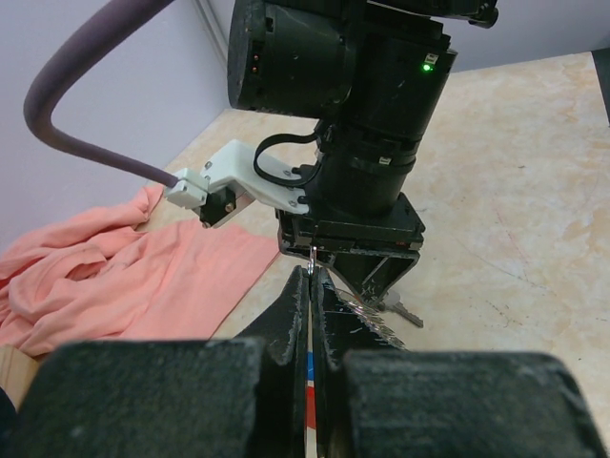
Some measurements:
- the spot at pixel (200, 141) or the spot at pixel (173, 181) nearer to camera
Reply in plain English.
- The spot at pixel (173, 181) is nearer.
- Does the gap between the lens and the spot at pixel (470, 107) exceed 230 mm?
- Yes.
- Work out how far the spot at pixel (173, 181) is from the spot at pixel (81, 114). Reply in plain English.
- That's roughly 505 mm.
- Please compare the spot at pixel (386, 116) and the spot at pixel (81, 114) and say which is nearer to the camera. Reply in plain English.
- The spot at pixel (386, 116) is the nearer one.
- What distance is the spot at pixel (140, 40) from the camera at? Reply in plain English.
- Roughly 676 mm.
